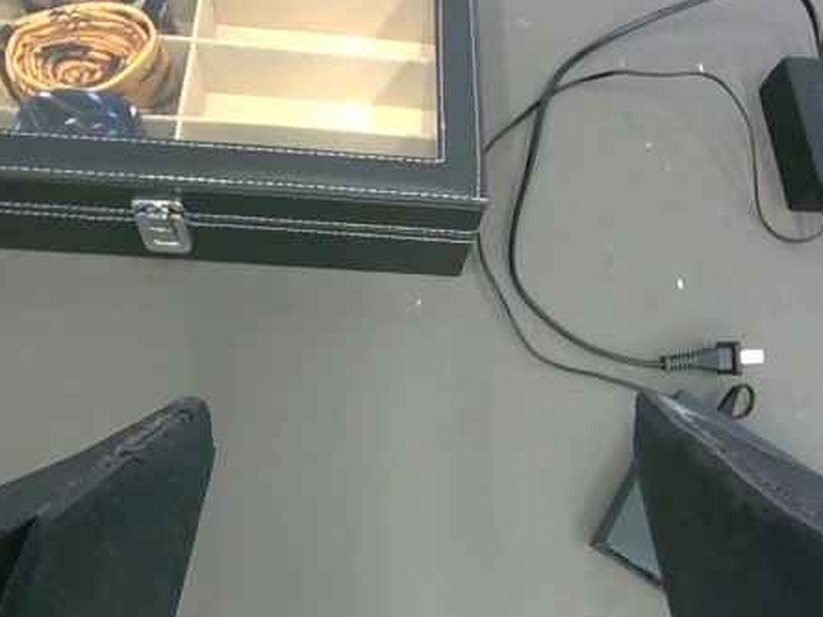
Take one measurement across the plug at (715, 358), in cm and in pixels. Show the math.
Real size ≈ 6.3 cm
Endpoints: (662, 358), (764, 358)
Size in the image = 764 - 662 = 102 px
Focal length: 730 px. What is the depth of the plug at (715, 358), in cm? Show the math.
Depth = focal length · real size / size in the image = 730 · 6.3 / 102 = 45.1 cm
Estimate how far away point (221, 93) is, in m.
0.46
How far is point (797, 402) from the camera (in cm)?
43.5
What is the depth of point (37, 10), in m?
0.41
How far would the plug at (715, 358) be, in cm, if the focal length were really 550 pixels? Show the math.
Depth = focal length · real size / size in the image = 550 · 6.3 / 102 = 34.0 cm
